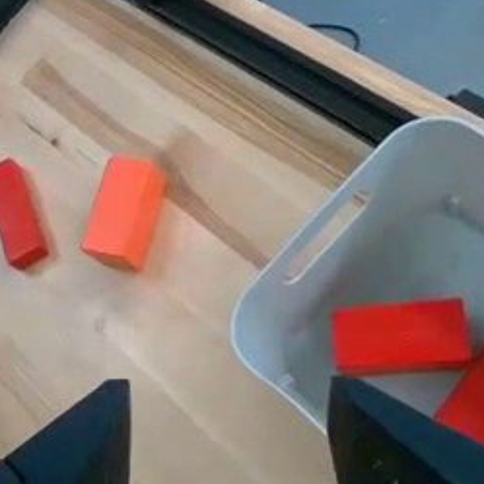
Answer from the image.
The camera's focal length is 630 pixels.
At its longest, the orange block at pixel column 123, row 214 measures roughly 6.5 centimeters.
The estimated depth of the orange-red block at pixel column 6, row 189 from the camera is 42.2 centimeters.
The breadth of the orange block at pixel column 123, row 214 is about 4.0 centimeters.
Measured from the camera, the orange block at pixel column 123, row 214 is 37.1 centimeters away.
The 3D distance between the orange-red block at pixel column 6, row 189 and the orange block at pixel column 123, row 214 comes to 10.0 centimeters.
